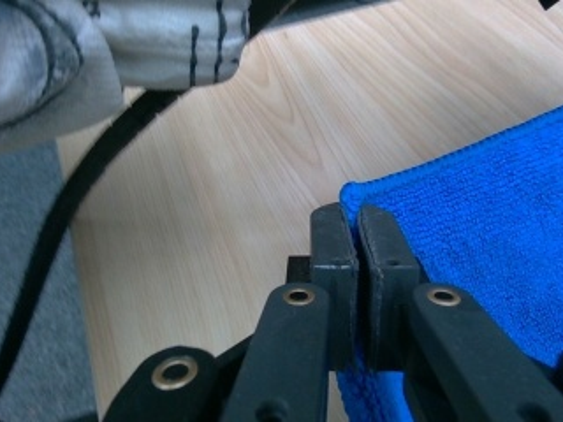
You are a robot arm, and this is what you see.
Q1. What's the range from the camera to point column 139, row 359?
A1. 0.157 m

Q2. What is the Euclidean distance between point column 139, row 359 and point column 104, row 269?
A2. 0.048 m

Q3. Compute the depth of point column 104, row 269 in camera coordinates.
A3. 0.182 m

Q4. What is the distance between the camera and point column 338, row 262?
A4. 0.077 m

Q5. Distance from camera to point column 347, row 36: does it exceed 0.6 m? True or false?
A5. false

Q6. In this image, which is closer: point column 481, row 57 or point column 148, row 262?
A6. point column 148, row 262

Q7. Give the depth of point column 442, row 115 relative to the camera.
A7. 0.228 m

